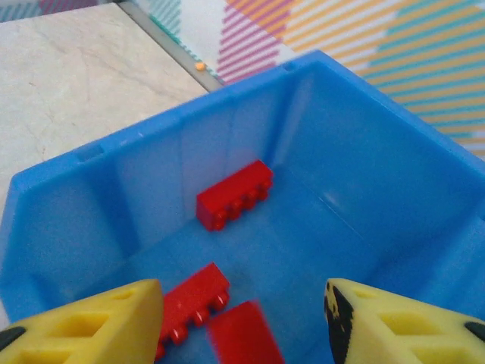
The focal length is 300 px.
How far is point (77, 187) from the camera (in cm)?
13.6
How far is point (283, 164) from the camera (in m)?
0.277
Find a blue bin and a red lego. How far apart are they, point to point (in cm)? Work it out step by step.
Blue bin: at (374, 204), depth: about 21.8 cm
Red lego: at (236, 193), depth: about 22.7 cm
Gap across the image: about 10.2 cm
Depth gap = 22.7 - 21.8 = 0.9 cm
Straight-line distance = sqrt(gap across the image^2 + depth gap^2) = sqrt(10.2^2 + 0.9^2) = 10.2 cm
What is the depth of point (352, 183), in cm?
22.6
